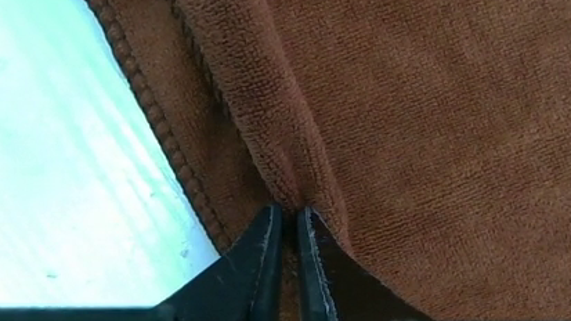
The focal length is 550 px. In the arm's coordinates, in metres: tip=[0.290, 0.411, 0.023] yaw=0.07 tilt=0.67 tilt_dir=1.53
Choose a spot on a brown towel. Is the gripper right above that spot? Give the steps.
Brown towel: at (427, 28)
Going straight down, the gripper lands at: (288, 219)
Error right in the picture ≈ 0.037 m
Error up in the picture ≈ 0.052 m
Picture right, in the arm's axes = (cos(yaw), sin(yaw)) = (cos(0.07), sin(0.07)) = (0.998, 0.070)
Picture up, in the arm's axes = (-sin(yaw), cos(yaw)) = (-0.070, 0.998)
Move = error right × picture right + error up × picture up = 0.037 × (0.998, 0.070) + 0.052 × (-0.070, 0.998) = (0.033, 0.054) m
Target = tip + move = (0.290, 0.411) + (0.033, 0.054) = (0.323, 0.465) m
Length of the move = √(0.033² + 0.054²) = 0.063 m
Lined up (within 0.02 m)? 0.063 ≥ 0.02, so no
